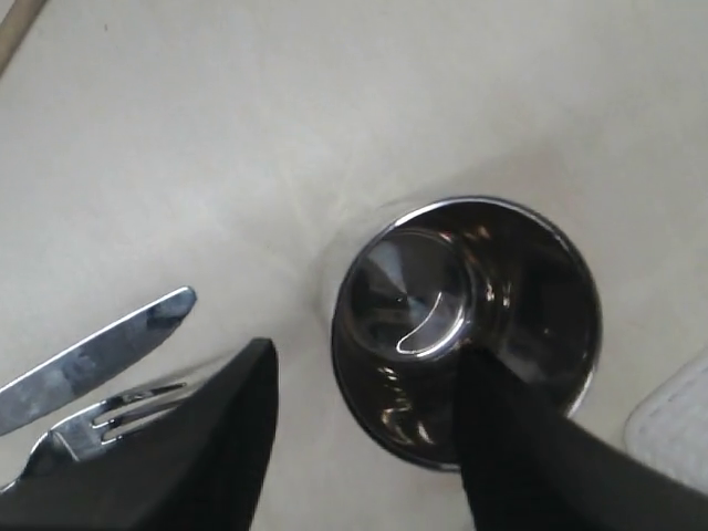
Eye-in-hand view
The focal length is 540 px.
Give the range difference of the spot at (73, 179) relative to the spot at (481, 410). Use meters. It's 0.111 meters deeper.
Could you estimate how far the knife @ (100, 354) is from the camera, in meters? The camera is 0.203 meters from the knife @ (100, 354).
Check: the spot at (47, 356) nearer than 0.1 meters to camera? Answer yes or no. no
